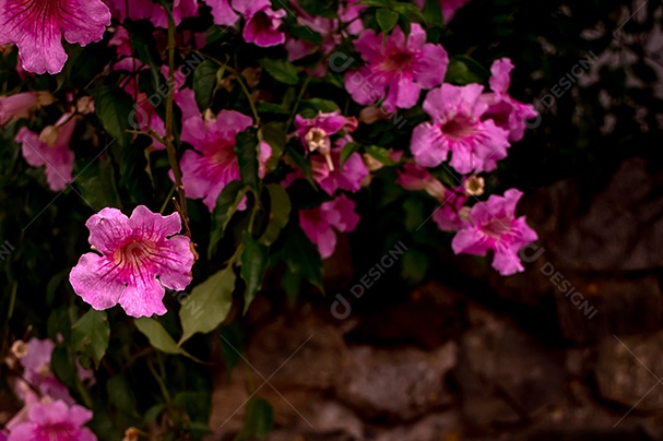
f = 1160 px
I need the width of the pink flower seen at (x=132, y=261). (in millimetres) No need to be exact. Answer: Around 64 mm, I'd say.
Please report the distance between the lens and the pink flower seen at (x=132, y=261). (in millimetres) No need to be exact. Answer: Somewhere near 602 mm.
